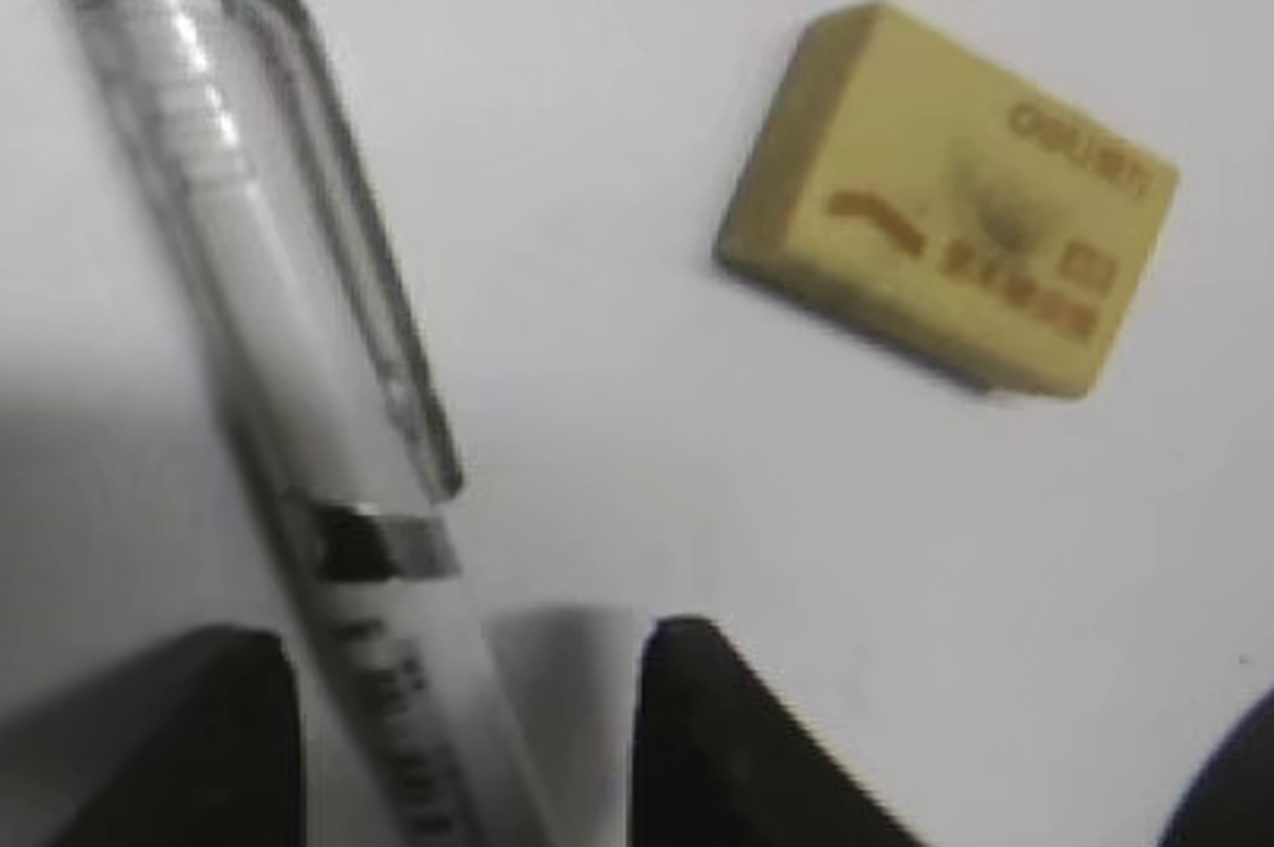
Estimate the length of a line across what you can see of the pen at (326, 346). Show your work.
Physical size ≈ 1.5 cm
Endpoints: (217, 387), (412, 314)
Apparent size = sqrt((412 - 217)^2 + (387 - 314)^2) = 208 px
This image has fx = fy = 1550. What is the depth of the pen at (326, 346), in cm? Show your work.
Distance = focal length * physical size / apparent size = 1550 * 1.5 / 208 = 11.2 cm
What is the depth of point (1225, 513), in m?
0.135
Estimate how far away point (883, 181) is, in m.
0.113
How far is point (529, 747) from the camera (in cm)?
12.3
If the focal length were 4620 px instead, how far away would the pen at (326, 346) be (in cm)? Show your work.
Distance = focal length * physical size / apparent size = 4620 * 1.5 / 208 = 33.3 cm
